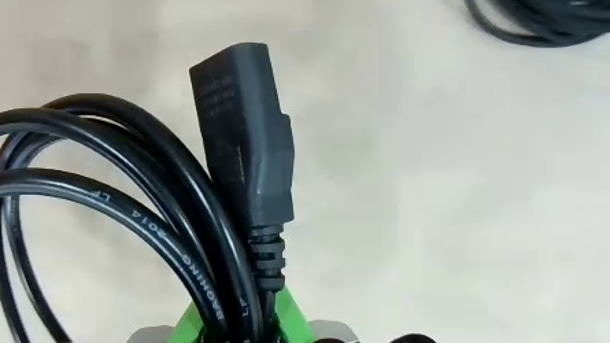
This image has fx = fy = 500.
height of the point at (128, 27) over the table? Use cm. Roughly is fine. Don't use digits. Zero centimetres.
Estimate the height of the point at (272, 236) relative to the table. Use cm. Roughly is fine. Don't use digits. Nine centimetres.
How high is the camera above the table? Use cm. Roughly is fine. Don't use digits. Nineteen centimetres.
